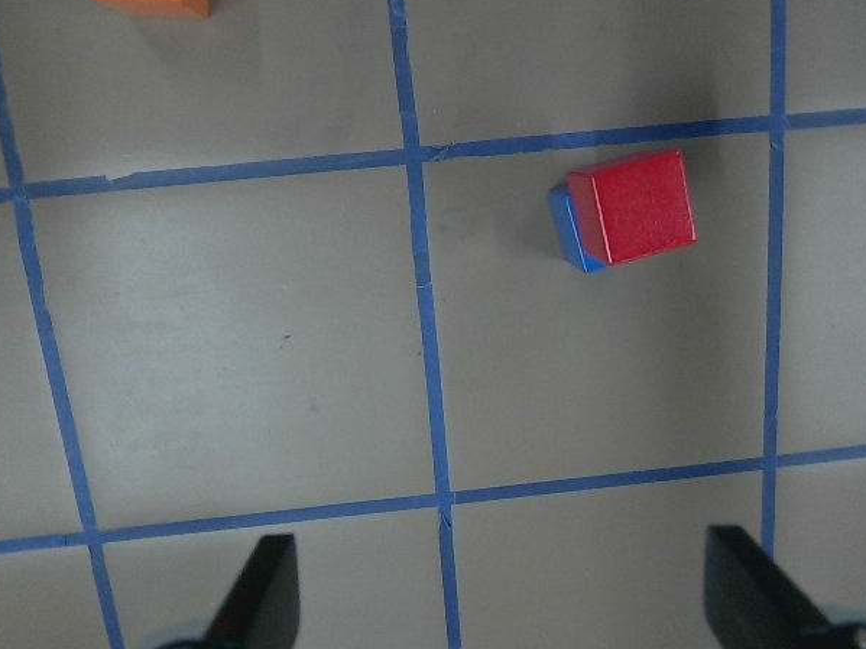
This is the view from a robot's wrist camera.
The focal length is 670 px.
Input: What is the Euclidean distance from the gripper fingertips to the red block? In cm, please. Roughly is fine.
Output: 24 cm
